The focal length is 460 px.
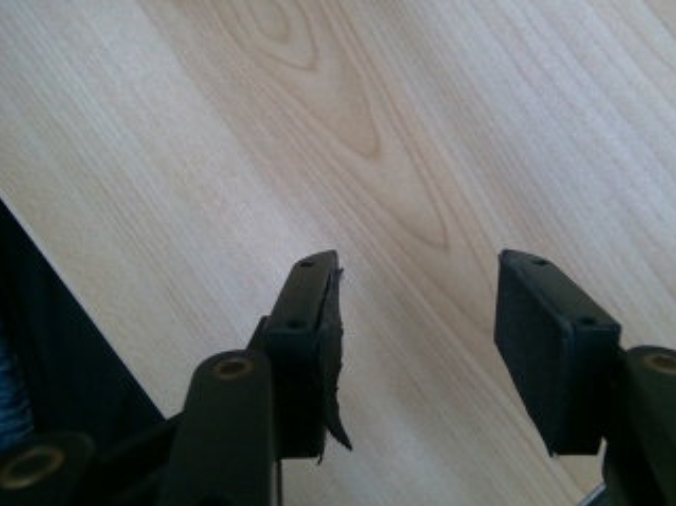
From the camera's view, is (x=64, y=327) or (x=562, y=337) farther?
(x=64, y=327)

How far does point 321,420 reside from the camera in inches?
2.99

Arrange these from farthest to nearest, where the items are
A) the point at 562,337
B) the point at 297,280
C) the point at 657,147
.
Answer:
the point at 657,147 → the point at 297,280 → the point at 562,337

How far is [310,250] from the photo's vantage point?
0.532 feet

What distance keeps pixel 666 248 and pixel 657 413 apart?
0.117 meters

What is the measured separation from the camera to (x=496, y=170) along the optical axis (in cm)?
15.1

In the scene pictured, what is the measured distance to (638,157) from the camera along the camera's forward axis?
145 millimetres

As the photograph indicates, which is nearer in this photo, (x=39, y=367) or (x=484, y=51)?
(x=484, y=51)

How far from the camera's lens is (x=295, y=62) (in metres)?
0.158

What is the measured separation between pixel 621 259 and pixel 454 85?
0.082 m

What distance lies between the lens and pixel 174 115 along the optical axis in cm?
16.5

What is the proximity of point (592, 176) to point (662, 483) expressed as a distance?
12.0cm

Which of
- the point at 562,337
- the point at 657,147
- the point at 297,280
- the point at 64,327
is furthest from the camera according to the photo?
the point at 64,327

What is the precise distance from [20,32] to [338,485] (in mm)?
195

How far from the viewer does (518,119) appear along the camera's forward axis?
149 mm

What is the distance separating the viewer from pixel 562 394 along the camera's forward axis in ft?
0.230

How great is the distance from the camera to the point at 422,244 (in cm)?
15.7

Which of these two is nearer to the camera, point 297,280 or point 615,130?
point 297,280

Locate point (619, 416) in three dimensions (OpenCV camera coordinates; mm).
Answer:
(42, 25, 65)

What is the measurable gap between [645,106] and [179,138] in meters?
0.158

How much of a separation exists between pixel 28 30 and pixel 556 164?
0.616 ft

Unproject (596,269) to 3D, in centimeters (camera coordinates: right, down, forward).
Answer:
(8.8, 0.6, 14.9)

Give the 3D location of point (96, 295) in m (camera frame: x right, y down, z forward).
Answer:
(-0.086, 0.015, 0.174)
